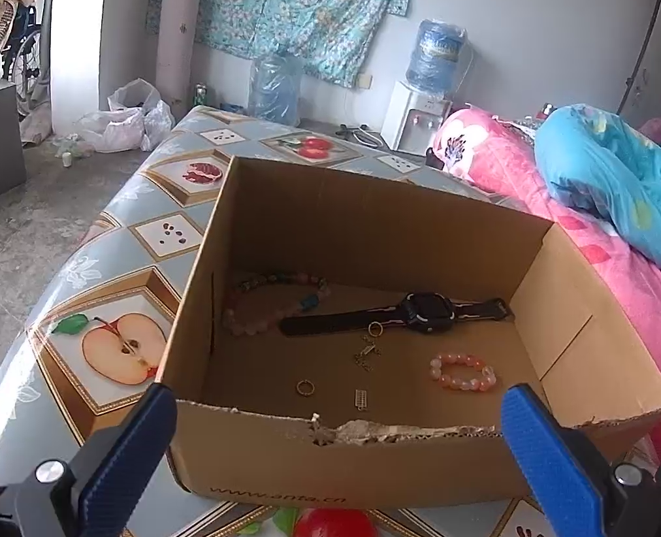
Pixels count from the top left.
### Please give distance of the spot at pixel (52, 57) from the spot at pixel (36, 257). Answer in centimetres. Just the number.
108.4

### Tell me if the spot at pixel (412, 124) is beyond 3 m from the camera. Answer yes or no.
no

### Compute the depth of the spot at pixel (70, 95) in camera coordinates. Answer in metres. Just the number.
1.439

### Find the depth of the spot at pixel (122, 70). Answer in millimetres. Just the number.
1603

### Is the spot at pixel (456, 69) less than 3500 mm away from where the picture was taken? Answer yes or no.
yes

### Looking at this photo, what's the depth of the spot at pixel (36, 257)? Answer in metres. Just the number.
0.941

